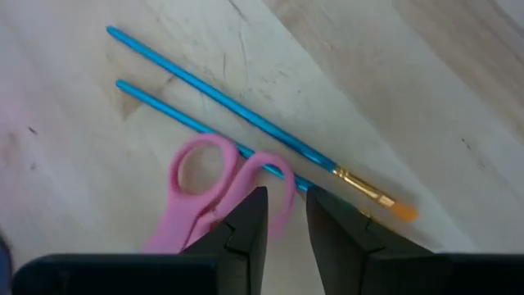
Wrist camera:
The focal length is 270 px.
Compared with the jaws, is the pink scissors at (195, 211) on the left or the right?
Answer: left
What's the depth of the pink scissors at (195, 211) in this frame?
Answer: The camera is 11.8 centimeters from the pink scissors at (195, 211).
